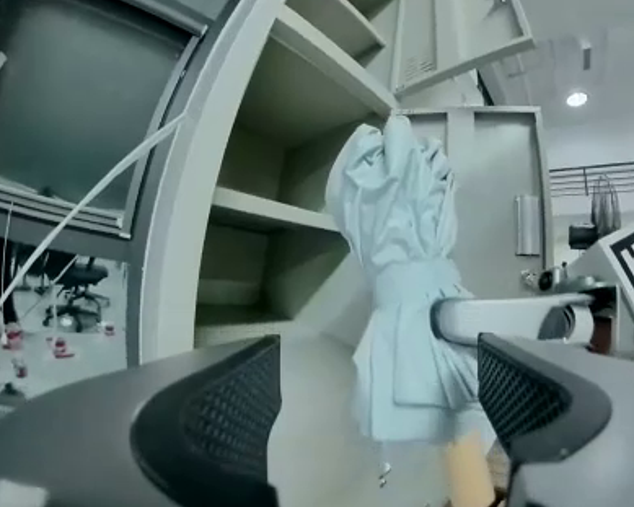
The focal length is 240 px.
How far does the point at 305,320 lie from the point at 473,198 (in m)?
0.402

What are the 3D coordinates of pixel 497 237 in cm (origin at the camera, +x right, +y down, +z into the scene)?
(25.5, -1.8, 28.8)

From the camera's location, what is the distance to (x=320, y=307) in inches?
19.31

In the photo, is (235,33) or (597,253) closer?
(597,253)

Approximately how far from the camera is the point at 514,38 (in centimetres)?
18.5

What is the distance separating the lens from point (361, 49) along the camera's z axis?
0.459m

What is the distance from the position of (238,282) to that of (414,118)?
0.559m

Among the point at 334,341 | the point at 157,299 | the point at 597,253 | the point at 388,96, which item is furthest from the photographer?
the point at 334,341

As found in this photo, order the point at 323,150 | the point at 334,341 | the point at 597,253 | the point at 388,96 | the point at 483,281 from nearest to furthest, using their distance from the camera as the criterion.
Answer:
the point at 597,253 → the point at 483,281 → the point at 388,96 → the point at 334,341 → the point at 323,150

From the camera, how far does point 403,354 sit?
0.413 feet

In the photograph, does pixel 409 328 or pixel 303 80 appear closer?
pixel 409 328

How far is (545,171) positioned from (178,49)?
1182 millimetres

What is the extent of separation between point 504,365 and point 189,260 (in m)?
0.221

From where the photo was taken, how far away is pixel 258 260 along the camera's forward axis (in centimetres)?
68.1

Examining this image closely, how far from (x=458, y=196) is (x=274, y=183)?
0.506 m

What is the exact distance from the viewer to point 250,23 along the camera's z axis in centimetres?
20.5

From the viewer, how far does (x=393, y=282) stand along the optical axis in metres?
0.143

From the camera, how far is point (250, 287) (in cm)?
67.0

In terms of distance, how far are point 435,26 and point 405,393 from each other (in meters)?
0.544

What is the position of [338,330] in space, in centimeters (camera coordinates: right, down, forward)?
(3.5, 14.0, 44.7)

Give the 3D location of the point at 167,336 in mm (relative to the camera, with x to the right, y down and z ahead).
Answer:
(-126, 70, 197)

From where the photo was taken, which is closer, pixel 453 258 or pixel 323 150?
pixel 453 258

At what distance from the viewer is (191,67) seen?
73.6cm
